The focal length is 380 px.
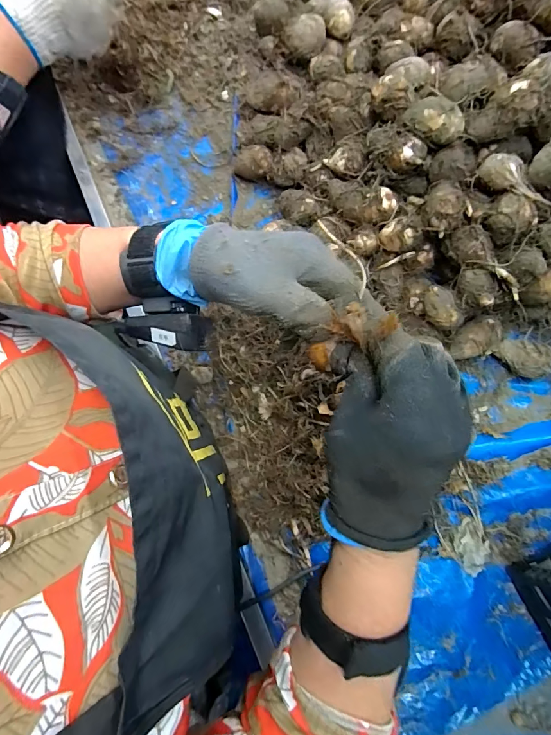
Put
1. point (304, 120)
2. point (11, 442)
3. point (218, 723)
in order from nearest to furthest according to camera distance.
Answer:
point (11, 442) → point (218, 723) → point (304, 120)

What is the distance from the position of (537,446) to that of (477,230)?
10.16 inches

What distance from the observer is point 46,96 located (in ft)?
1.587

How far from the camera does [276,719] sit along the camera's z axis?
0.753ft

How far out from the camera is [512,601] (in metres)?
0.422

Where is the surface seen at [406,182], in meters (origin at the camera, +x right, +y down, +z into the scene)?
(0.156, -0.221, 0.459)

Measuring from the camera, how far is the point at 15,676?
0.139 m

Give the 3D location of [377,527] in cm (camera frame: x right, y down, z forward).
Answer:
(5.5, 8.6, 20.7)

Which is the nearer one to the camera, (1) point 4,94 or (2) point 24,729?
(2) point 24,729

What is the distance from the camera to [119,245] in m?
0.281

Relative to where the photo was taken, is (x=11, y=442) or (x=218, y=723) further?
(x=218, y=723)

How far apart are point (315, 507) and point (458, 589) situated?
177 millimetres

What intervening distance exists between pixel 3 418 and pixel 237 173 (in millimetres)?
461

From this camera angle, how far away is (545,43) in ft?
1.346

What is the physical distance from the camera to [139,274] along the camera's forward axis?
0.921 feet

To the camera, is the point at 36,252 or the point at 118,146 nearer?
the point at 36,252

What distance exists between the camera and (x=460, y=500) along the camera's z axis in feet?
1.420

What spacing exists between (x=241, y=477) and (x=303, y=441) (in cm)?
8.3

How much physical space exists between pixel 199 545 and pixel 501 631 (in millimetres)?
393

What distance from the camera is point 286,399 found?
17.42 inches

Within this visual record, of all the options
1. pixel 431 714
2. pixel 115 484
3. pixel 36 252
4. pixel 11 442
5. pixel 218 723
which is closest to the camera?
pixel 11 442

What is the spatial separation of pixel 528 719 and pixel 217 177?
28.81 inches

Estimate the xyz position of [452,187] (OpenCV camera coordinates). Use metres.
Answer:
(0.190, -0.193, 0.413)
